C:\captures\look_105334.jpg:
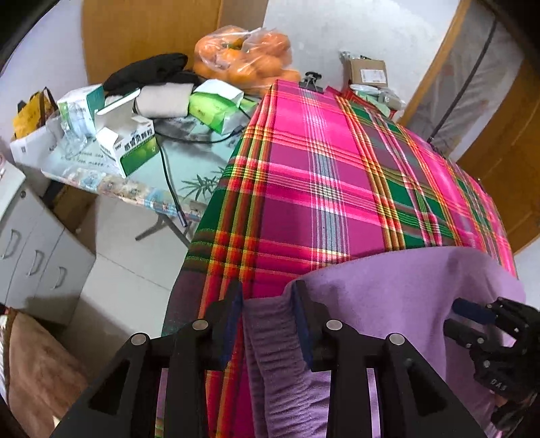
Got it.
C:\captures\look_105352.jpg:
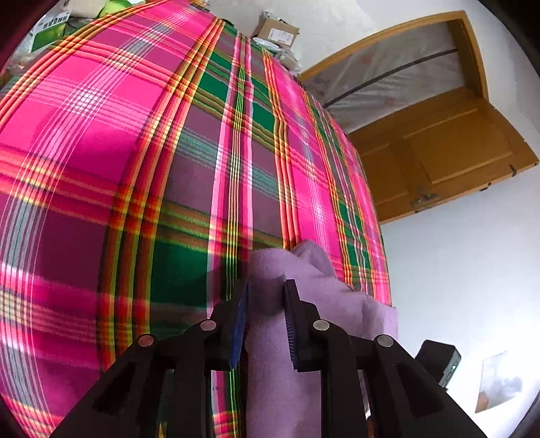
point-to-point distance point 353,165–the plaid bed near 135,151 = 56 centimetres
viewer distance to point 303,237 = 22 centimetres
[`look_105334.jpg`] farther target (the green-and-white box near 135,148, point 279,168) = the green-and-white box near 135,148
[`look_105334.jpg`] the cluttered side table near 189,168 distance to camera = 33 centimetres
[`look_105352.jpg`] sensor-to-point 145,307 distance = 9 centimetres
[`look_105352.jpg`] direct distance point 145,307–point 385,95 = 203 centimetres
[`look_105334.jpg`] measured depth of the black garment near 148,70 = 31 centimetres
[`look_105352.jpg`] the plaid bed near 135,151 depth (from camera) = 11 centimetres
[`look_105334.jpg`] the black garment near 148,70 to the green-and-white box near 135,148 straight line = 23 centimetres
